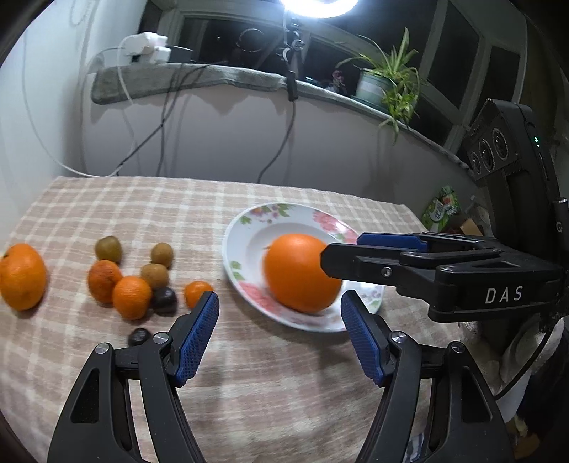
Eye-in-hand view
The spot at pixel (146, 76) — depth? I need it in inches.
11.4 inches
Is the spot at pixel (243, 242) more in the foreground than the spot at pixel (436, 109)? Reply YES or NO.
YES
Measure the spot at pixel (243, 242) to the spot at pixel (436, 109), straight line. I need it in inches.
74.5 inches
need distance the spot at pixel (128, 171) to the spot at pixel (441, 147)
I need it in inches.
38.6 inches
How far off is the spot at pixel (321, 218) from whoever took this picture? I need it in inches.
11.5 inches
